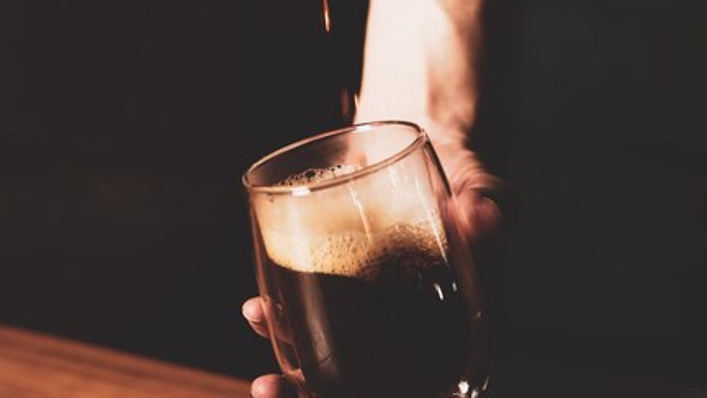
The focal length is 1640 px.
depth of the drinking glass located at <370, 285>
583 millimetres
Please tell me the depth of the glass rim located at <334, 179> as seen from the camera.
573 millimetres
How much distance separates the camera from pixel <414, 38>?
853 millimetres
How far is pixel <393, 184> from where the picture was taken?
587 millimetres
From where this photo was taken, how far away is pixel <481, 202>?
651 millimetres
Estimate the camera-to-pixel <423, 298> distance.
588 millimetres
